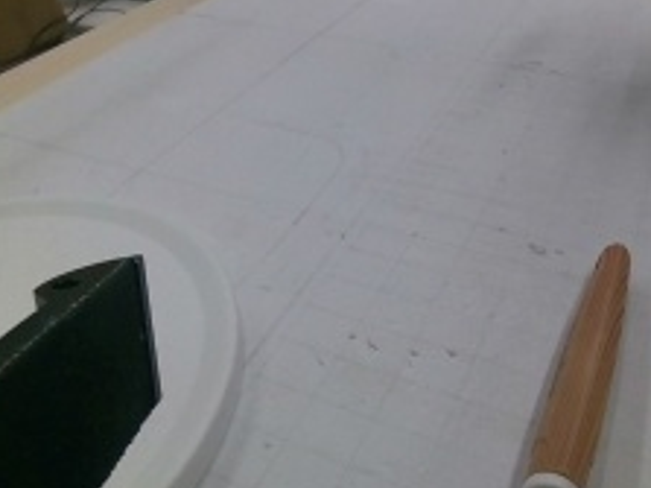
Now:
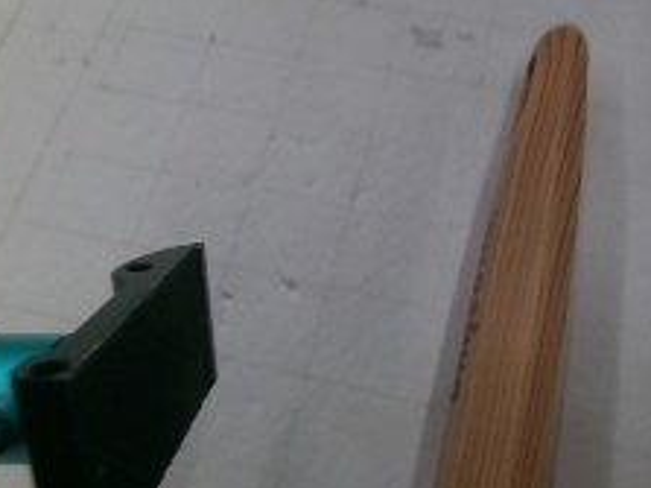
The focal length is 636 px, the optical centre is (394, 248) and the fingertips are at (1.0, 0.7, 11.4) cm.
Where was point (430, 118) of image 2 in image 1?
[537, 286]
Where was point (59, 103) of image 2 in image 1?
[326, 252]
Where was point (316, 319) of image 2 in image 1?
[466, 371]
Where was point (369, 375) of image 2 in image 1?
[495, 400]
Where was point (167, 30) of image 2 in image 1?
[390, 227]
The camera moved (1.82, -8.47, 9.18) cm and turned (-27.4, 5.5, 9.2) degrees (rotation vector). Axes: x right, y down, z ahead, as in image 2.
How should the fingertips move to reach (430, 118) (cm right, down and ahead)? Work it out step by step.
Match in image 1: (537, 286)
Lens distortion: small
Without the rotation = (537, 286) rotated by (27.4, -5.5, -9.2) degrees = (462, -53)
Shift in y = -53 - 118 = -171 px
Pixels from centre = -53 - 248 = -301 px
Depth = (focal length * move down - pixels from centre * move ahead) / shift = (636 * (-8.47) - (-301) * 9.18) / (-171) = (-5386.92 - (-2763.18)) / (-171) = -2623.74 / (-171) = 15.3 cm
Right of the camera = (x - centre x) * depth / focal length = (430 - 394) * 15.3 / 636 = 0.9 cm
Down from the camera = (y - centre y) * depth / focal length = (118 - 248) * 15.3 / 636 = -3.1 cm
Offset = (right, down, depth) - fingertips = (0.9, -3.1, 15.3) - (1.0, 0.7, 11.4) = (-0.1, -3.8, 3.9) cm
If I closed now, would that point be between the fingertips? no
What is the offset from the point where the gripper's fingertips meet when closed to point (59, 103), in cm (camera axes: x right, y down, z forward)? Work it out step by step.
Match in image 1: (326, 252)
Lens distortion: small
Without the rotation = (326, 252) rotated by (27.4, -5.5, -9.2) degrees = (225, -59)
Shift in x = 225 - 59 = 166 px
Pixels from centre = 225 - 394 = -169 px
Depth = (focal length * move right - pixels from centre * move ahead) / shift = (636 * 1.82 - (-169) * 9.18) / 166 = (1157.52 - (-1551.42)) / 166 = 2708.94 / 166 = 16.3 cm
Right of the camera = (x - centre x) * depth / focal length = (59 - 394) * 16.3 / 636 = -8.6 cm
Down from the camera = (y - centre y) * depth / focal length = (103 - 248) * 16.3 / 636 = -3.7 cm
Offset = (right, down, depth) - fingertips = (-8.6, -3.7, 16.3) - (1.0, 0.7, 11.4) = (-9.6, -4.4, 4.9) cm
If I closed now, would that point be between the fingertips? no
